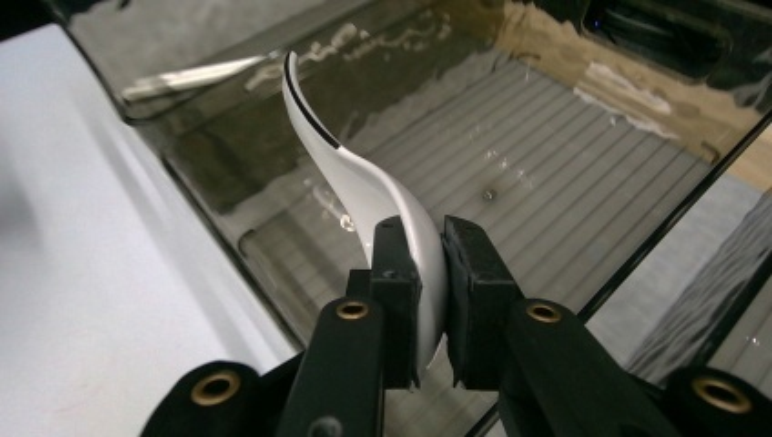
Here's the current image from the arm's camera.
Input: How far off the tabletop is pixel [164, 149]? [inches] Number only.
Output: 2.3
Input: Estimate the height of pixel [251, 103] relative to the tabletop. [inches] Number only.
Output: 2.3
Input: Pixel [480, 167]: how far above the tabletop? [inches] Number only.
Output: 0.0
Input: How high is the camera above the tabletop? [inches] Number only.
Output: 7.4
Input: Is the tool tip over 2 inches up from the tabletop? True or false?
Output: true
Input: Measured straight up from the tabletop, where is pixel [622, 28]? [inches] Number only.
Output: 1.6
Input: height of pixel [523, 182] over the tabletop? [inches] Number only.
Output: 0.0
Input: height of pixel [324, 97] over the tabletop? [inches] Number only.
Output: 1.6
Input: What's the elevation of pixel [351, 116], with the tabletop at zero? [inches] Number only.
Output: 0.9
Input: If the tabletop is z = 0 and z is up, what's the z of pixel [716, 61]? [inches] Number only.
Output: 1.7
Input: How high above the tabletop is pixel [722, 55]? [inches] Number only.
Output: 1.8
